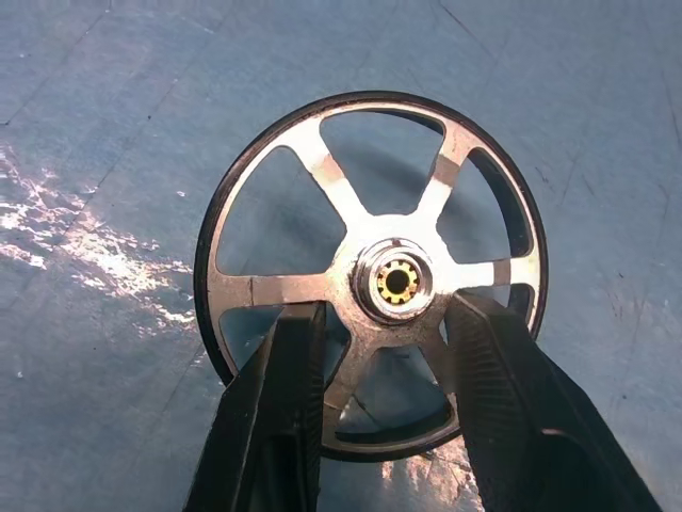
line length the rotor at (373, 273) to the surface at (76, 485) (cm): 8.6
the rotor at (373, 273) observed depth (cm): 9.0
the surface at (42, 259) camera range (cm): 11.0
